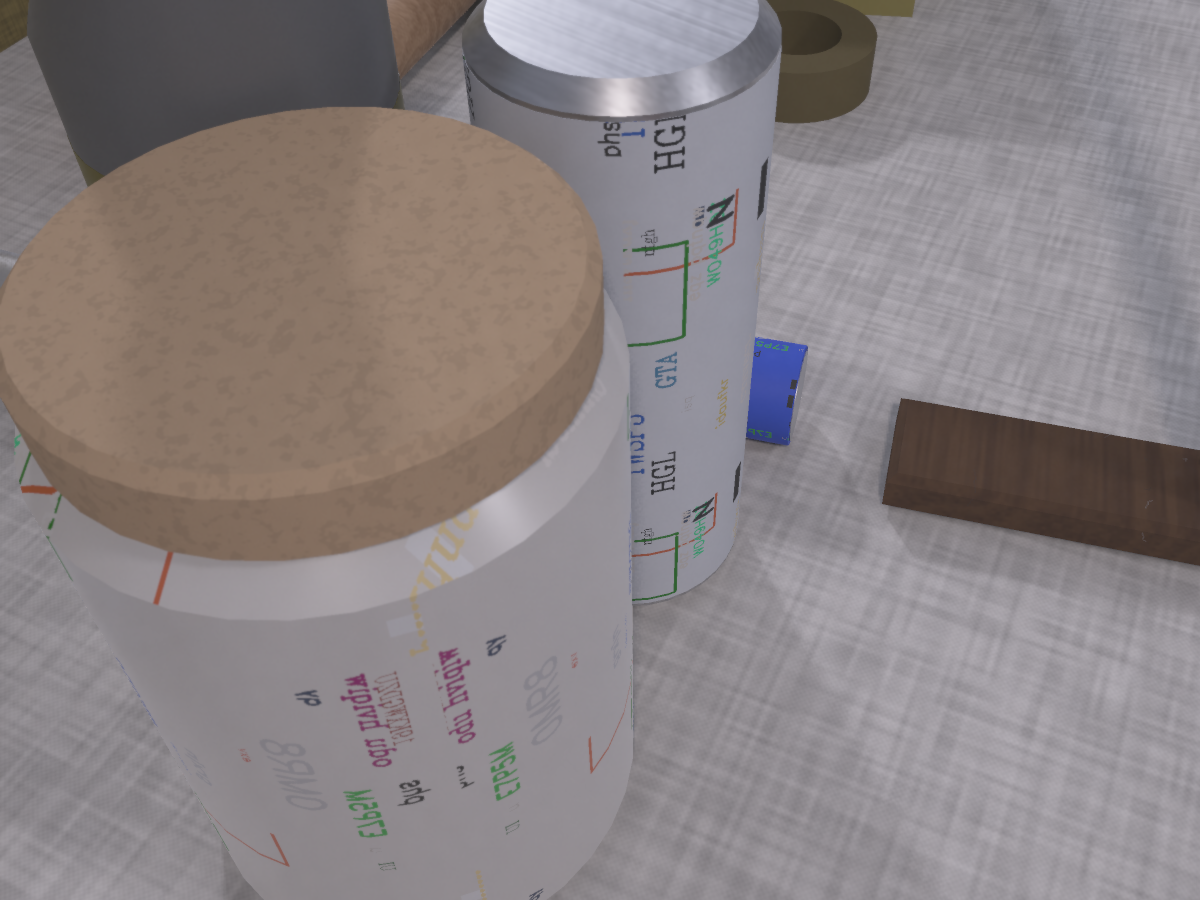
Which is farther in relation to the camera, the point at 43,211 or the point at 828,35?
the point at 828,35

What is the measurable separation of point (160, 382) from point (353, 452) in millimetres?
27

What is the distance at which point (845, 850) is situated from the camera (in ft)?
0.772

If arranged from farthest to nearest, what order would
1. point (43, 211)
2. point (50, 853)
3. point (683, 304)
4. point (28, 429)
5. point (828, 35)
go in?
1. point (828, 35)
2. point (43, 211)
3. point (50, 853)
4. point (683, 304)
5. point (28, 429)

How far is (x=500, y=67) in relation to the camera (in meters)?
0.186

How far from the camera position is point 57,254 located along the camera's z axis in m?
0.159

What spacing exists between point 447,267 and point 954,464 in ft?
0.564

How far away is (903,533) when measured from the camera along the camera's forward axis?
0.950 feet

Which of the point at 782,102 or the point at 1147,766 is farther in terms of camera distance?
the point at 782,102

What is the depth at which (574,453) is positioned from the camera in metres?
0.156

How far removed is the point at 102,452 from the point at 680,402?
0.385 ft

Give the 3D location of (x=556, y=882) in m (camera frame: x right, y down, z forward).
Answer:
(-0.008, 0.081, 0.222)

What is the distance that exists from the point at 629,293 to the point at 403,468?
81 mm

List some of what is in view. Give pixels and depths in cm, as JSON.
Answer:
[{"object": "jar", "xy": [346, 492], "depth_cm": 13.3}]

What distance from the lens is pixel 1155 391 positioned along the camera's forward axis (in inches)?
12.62

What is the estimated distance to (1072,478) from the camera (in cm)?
28.4

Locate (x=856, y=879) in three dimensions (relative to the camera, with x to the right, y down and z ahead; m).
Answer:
(0.050, 0.083, 0.231)

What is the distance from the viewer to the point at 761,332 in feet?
1.118
